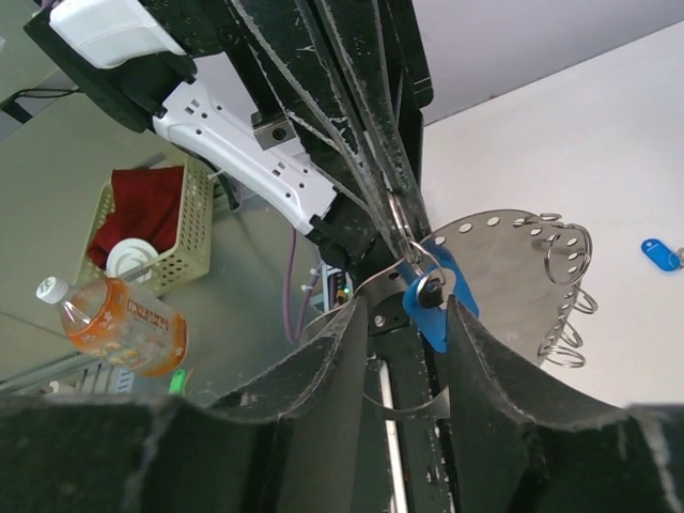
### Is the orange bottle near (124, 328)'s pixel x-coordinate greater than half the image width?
No

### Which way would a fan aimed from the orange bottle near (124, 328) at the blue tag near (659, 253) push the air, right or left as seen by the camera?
Right

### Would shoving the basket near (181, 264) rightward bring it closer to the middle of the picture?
Yes

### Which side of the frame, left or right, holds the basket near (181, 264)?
Left

